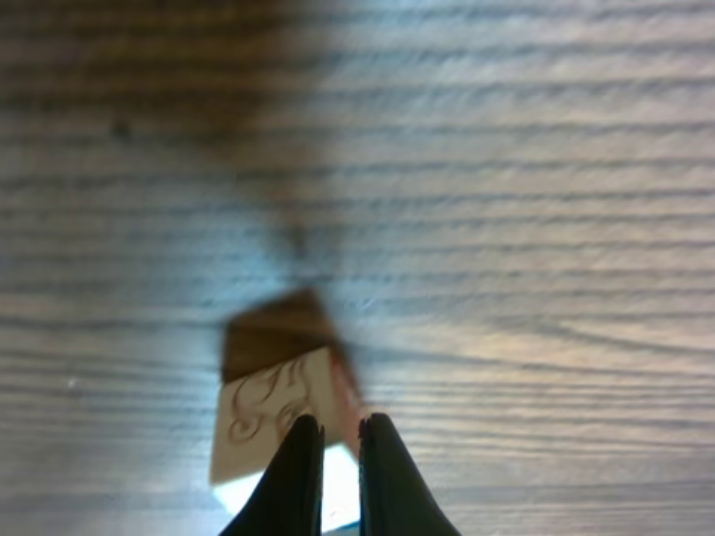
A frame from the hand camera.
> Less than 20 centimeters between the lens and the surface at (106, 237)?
yes
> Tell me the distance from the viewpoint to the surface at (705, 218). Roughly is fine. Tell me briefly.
Close to 12 centimeters.
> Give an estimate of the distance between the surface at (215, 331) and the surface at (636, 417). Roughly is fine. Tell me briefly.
13 centimeters
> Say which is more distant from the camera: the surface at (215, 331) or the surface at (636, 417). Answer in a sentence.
The surface at (636, 417) lies farther out.
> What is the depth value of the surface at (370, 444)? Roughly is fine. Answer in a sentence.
I'd say 8 centimeters.
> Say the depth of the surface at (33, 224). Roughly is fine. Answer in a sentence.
I'd estimate 9 centimeters.
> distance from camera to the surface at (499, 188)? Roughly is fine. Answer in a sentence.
I'd estimate 11 centimeters.
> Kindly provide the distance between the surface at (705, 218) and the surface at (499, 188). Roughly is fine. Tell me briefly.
Just about 5 centimeters.
